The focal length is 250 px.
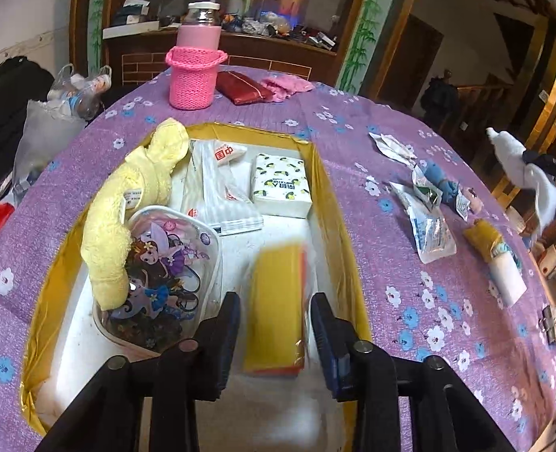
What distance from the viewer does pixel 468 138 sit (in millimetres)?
2416

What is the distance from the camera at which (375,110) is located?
58.9 cm

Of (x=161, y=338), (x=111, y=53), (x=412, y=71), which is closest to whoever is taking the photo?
(x=161, y=338)

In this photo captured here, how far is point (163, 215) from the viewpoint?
0.152 m

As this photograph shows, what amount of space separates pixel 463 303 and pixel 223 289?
257 millimetres

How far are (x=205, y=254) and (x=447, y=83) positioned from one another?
354.9 centimetres

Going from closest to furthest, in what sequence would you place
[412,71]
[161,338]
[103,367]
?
[103,367], [161,338], [412,71]

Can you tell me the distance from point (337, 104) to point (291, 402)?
1.921 ft

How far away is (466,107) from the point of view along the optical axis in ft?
7.578

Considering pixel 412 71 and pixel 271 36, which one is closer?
pixel 271 36

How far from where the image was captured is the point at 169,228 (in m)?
0.154

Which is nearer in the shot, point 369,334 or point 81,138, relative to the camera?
point 369,334

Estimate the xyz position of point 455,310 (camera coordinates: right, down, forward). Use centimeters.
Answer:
(18.9, 8.8, 20.1)

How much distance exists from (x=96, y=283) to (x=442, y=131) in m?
3.618

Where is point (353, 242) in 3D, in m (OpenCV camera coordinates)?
(0.071, 0.015, 0.224)

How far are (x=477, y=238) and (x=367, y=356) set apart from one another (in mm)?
350

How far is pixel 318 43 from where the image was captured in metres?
0.953

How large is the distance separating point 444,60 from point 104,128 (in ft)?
18.330

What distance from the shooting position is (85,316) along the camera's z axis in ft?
0.403

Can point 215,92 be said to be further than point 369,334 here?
Yes

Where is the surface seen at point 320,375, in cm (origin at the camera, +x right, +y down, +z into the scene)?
(2.8, 9.7, 13.8)

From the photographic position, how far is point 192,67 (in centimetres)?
29.4

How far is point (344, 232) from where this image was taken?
0.560 feet
